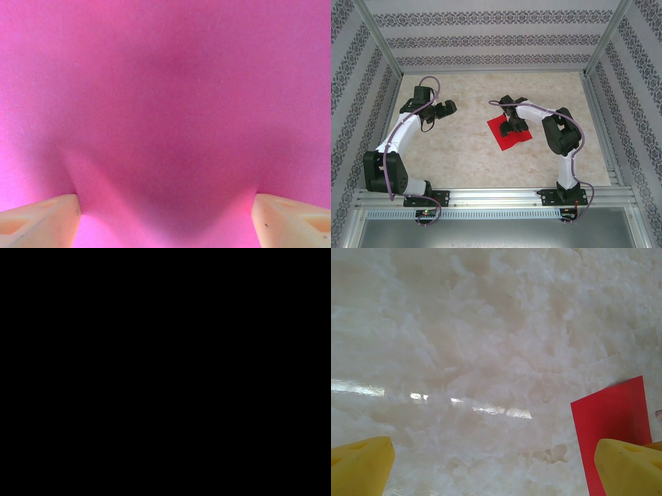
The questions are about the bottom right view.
**Given the sheet seen at 610,413 and the surface at 446,406, return the one closer to the camera.**
The surface at 446,406 sits closer.

**The surface at 446,406 and the sheet seen at 610,413: distance?**
It's about 10.8 in.

**depth of the surface at 571,367**
It's about 12.0 in away.

**Who's farther from the camera here, the surface at 558,459 or the surface at 411,312?**
The surface at 558,459 is farther.

**For this image, determine the depth of the surface at 476,421.**
9.5 in, roughly.

**What's the camera's distance to the surface at 550,437?**
The surface at 550,437 sits about 11.2 in away.

**Say the depth of the surface at 550,331.**
Depth: 11.4 in.

